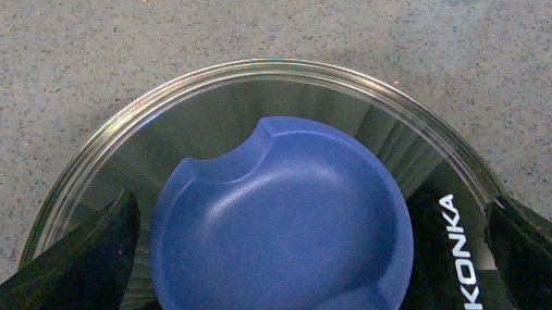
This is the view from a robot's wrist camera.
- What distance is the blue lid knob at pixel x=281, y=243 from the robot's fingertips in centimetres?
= 1.0
